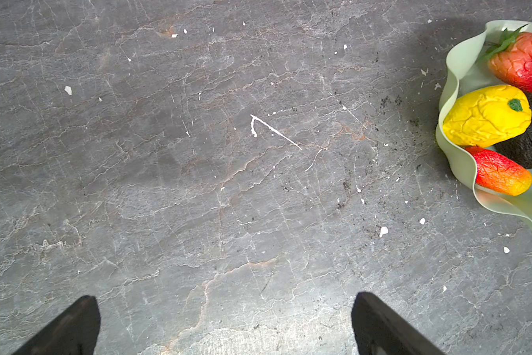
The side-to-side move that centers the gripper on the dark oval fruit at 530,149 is 14.1 inches to the right.
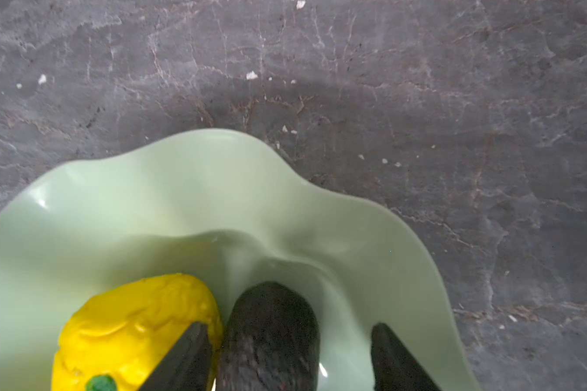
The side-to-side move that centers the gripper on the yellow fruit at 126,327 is 2.4 inches to the left.
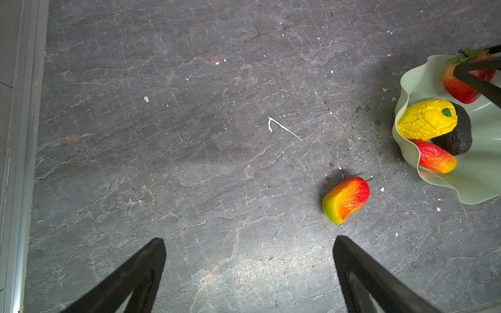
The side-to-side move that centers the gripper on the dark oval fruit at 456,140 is 14.4 inches to the right.
